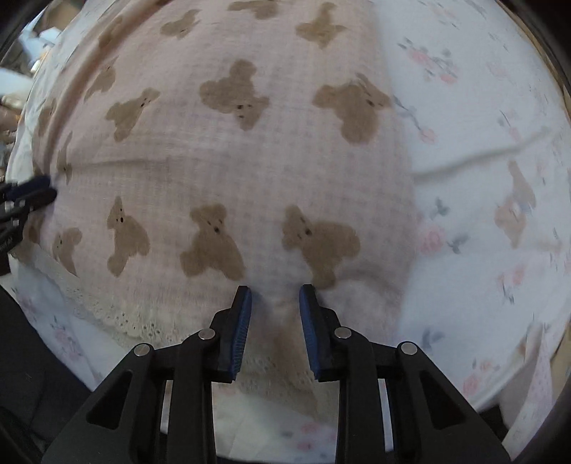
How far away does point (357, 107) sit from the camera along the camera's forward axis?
0.404 feet

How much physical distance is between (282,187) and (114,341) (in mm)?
176

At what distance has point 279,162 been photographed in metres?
0.127

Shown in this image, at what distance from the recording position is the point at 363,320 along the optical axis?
0.420 ft

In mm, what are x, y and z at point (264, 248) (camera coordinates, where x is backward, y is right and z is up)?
(-130, -8, -6)

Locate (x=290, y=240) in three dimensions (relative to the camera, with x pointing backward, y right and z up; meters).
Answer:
(-0.129, 0.007, -0.001)

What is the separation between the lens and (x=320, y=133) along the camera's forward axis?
0.125m

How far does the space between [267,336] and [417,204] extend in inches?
5.17

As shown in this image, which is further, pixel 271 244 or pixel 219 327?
pixel 271 244

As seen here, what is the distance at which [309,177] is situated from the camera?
12.7 centimetres

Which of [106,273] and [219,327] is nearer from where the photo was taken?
[219,327]

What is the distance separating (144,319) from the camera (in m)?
0.131

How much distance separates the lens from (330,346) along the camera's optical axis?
0.239 ft

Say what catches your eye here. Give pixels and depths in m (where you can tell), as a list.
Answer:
- lace hem (118, 321)
- pants (232, 161): 0.127 m

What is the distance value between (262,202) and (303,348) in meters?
0.095

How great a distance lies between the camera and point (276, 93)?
0.409 feet

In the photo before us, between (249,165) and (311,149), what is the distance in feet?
0.127
